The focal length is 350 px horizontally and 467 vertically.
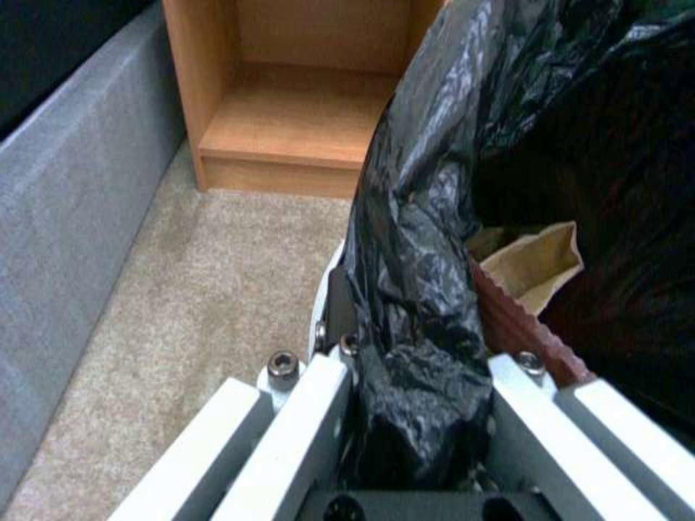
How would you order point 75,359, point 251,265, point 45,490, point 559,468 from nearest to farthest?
point 559,468 → point 45,490 → point 75,359 → point 251,265

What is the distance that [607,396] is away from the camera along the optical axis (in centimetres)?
8.0

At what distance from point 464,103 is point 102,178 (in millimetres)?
508

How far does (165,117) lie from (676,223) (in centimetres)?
69.9

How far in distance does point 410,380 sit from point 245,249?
513 millimetres

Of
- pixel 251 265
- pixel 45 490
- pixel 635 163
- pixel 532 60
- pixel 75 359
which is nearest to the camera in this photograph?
pixel 532 60

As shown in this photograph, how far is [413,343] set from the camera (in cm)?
8.7

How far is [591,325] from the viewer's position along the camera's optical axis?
21.4 centimetres

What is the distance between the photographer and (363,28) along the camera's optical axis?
782mm

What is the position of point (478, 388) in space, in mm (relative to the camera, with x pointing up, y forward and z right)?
(-22, 81, 30)

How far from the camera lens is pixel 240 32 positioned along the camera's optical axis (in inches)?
31.05

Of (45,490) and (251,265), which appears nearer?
(45,490)

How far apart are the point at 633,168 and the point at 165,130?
2.228 feet

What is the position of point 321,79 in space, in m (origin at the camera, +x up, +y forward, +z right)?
(0.298, 0.782, -0.057)

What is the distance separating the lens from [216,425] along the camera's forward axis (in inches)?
3.01

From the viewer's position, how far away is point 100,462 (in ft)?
1.214

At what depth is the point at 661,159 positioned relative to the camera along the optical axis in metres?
0.166

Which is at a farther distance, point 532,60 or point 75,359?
point 75,359

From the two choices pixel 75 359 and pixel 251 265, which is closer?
pixel 75 359

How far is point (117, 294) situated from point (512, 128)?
53.7cm

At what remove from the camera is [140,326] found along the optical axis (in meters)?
0.468

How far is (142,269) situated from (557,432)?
57.0 cm

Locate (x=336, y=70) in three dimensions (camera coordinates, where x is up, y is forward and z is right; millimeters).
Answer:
(324, 811, -26)
